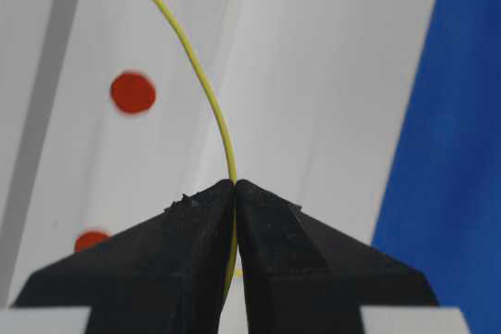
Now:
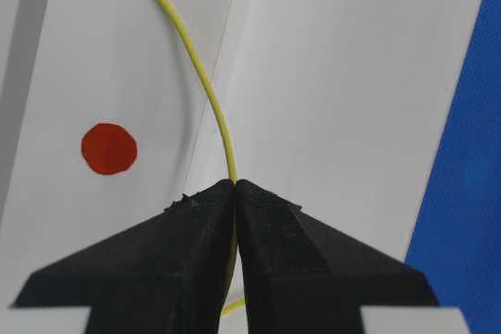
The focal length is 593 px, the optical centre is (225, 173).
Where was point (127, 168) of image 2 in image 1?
[148, 108]
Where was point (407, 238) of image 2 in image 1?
[383, 186]
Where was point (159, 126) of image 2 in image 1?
[174, 74]
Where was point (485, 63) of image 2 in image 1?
[448, 37]
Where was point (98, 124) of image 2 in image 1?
[123, 71]
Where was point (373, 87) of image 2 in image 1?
[353, 55]
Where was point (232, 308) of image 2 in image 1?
hidden
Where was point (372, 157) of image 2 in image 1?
[352, 115]
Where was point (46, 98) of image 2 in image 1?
[81, 49]
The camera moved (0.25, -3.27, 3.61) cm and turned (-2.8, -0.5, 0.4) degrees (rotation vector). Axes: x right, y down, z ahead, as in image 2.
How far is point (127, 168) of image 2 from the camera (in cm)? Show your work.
Same point in image 1: (148, 108)
Lens distortion: small
Without the rotation = (148, 108) rotated by (2.8, 0.5, -0.4) degrees = (152, 79)
Parallax in y = 79 - 168 = -89 px
Pixels from centre = 79 - 173 = -94 px
Depth = (focal length × move down - pixels from centre × move ahead) / parallax = (593 × (-3.27) - (-94) × 3.61) / (-89) = (-1939.11 - (-339.34)) / (-89) = -1599.77 / (-89) = 18.0 cm
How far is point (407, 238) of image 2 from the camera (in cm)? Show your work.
Same point in image 1: (383, 186)
Lens distortion: small
Without the rotation = (383, 186) rotated by (2.8, 0.5, -0.4) degrees = (389, 156)
Parallax in y = 156 - 238 = -82 px
Pixels from centre = 156 - 173 = -17 px
Depth = (focal length × move down - pixels from centre × move ahead) / parallax = (593 × (-3.27) - (-17) × 3.61) / (-82) = (-1939.11 - (-61.37)) / (-82) = -1877.74 / (-82) = 22.9 cm
